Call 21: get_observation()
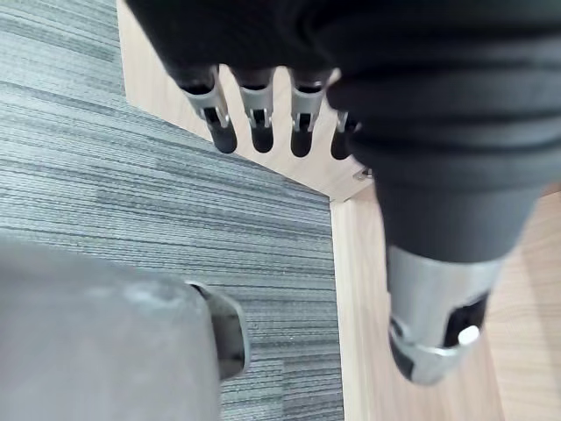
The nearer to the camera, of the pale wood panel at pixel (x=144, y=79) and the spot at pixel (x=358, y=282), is the pale wood panel at pixel (x=144, y=79).
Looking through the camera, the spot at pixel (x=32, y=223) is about 36 cm away.
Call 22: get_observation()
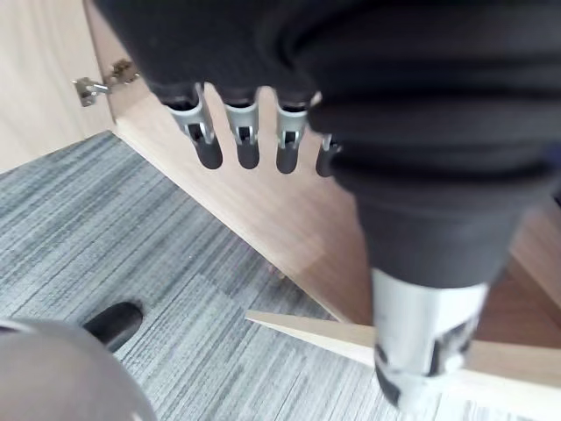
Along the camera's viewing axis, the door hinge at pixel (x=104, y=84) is 39 cm out.
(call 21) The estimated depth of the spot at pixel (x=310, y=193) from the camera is 58 cm.
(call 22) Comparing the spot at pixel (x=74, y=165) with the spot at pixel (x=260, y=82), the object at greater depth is the spot at pixel (x=74, y=165).
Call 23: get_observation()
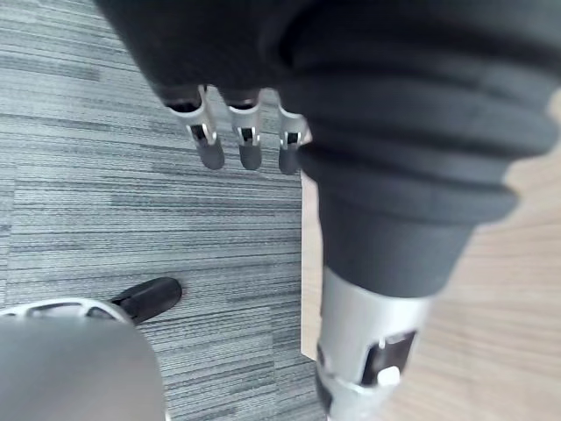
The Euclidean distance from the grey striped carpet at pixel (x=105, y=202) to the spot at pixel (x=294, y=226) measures 41 cm.
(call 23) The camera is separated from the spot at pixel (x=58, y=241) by 48 cm.
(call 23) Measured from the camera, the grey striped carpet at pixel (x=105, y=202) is 52 cm away.
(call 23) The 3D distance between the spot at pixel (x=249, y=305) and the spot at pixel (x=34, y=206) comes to 44 cm.
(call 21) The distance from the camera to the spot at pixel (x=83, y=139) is 43 cm.
